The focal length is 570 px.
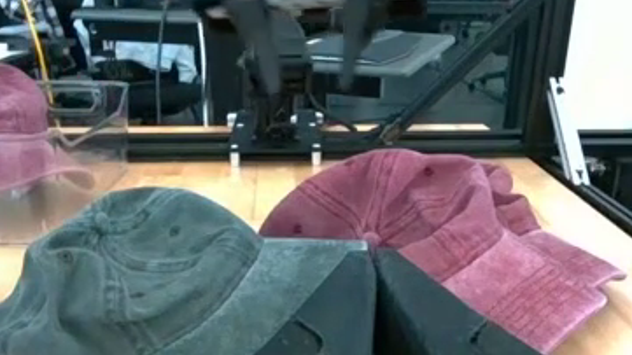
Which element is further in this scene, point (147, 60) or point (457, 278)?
point (147, 60)

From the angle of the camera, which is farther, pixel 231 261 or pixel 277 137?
pixel 277 137

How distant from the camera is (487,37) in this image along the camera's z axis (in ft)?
2.374

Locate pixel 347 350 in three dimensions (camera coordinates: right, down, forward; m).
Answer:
(0.004, 0.020, 0.066)

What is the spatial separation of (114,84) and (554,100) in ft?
1.819

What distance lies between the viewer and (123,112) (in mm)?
685

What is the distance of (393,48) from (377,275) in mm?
1143

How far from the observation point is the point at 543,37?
2.375 ft

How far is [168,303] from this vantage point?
1.143 ft

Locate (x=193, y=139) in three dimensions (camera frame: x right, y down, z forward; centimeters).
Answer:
(-17.1, -5.4, 79.4)

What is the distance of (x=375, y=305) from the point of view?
0.275 ft

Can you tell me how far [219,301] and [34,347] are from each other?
0.113 meters

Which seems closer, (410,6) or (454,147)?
(410,6)

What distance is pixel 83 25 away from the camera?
1.324 meters

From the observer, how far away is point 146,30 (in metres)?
1.266

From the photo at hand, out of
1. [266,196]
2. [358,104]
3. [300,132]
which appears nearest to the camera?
[266,196]

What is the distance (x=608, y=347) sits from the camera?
386 millimetres

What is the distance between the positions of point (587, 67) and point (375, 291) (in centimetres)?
78.8

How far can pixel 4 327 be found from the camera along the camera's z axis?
355 millimetres

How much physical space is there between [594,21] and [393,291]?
0.782 meters

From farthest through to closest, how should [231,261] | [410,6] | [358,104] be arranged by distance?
[358,104] → [410,6] → [231,261]

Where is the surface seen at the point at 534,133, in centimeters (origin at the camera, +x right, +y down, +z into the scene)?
(29.6, -5.9, 76.3)

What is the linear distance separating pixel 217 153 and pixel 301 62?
0.174m
